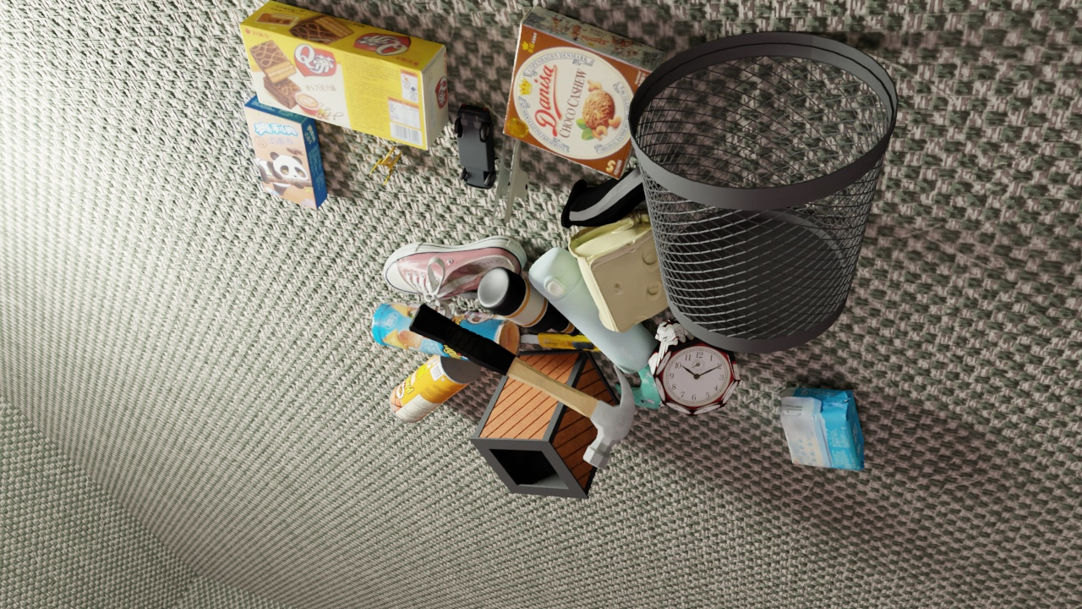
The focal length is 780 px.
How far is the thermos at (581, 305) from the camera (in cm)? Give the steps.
Edge pixels: (539, 257), (647, 364)
Actual size parallel to the image plane ~ 20.3 cm
Size in the image = sqrt((647 - 539)**2 + (364 - 257)**2) = 152 px
Distance = focal length * actual size / size in the image = 780 * 20.3 / 152 = 104.2 cm
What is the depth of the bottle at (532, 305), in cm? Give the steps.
Edge pixels: (480, 281), (577, 331)
Actual size parallel to the image plane ~ 14.9 cm
Size in the image = sqrt((577 - 480)**2 + (331 - 281)**2) = 109 px
Distance = focal length * actual size / size in the image = 780 * 14.9 / 109 = 106.6 cm
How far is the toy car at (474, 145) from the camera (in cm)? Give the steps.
Edge pixels: (472, 104), (477, 187)
Actual size parallel to the image plane ~ 10.0 cm
Size in the image = sqrt((477 - 472)**2 + (187 - 104)**2) = 83 px
Distance = focal length * actual size / size in the image = 780 * 10.0 / 83 = 94.0 cm
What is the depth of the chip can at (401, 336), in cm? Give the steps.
Edge pixels: (371, 323), (519, 342)
Actual size parallel to the image plane ~ 22.9 cm
Size in the image = sqrt((519 - 371)**2 + (342 - 323)**2) = 149 px
Distance = focal length * actual size / size in the image = 780 * 22.9 / 149 = 119.9 cm
